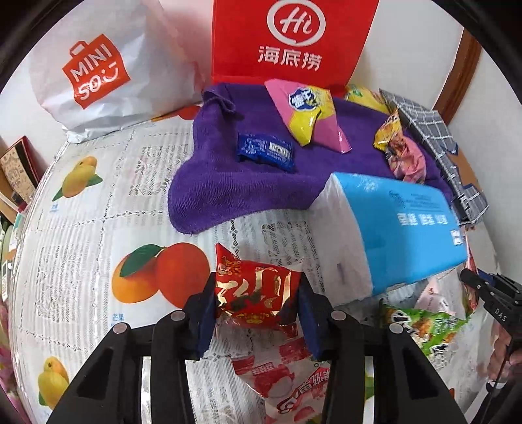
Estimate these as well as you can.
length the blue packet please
approx. 6.0cm

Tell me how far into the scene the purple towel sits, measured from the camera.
approx. 14.0cm

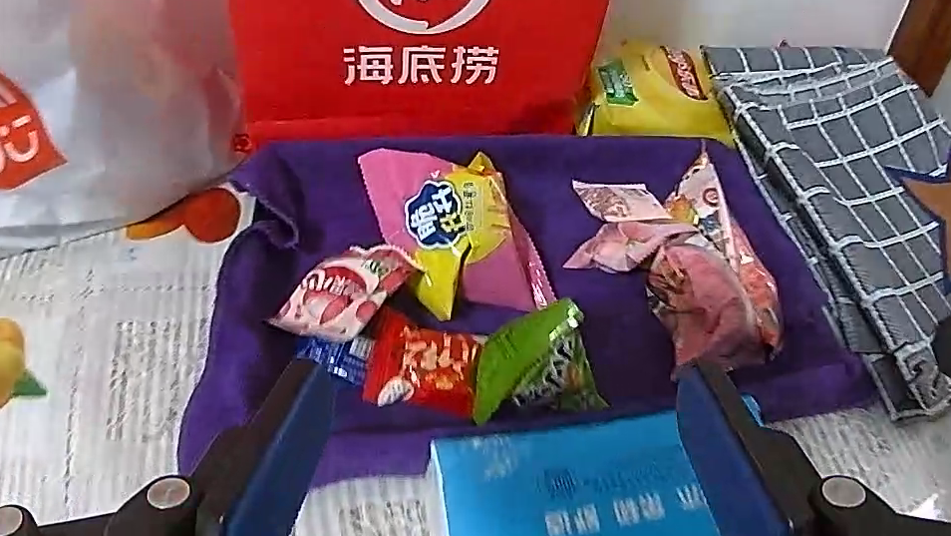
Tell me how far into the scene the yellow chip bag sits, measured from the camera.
approx. 45.6cm

